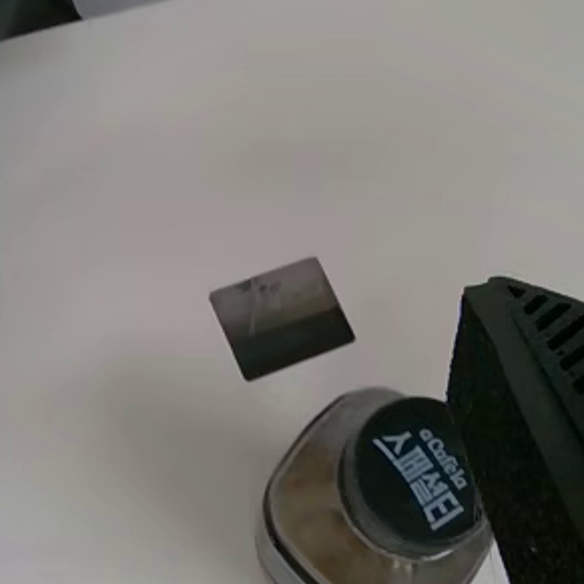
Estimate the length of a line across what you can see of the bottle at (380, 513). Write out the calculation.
Actual size ≈ 6.4 cm
Endpoints: (288, 452), (475, 576)
Size in pixels = √((475 - 288)² + (576 - 452)²) = 224 px
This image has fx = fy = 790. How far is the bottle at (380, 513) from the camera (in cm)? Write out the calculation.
Distance from the camera = focal length × actual size / size in pixels = 790 × 6.4 / 224 = 22.6 cm
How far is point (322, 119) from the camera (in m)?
0.460
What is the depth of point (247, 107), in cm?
46.1
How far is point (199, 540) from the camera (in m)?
0.346
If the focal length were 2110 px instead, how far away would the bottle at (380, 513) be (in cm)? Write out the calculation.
Distance from the camera = focal length × actual size / size in pixels = 2110 × 6.4 / 224 = 60.3 cm
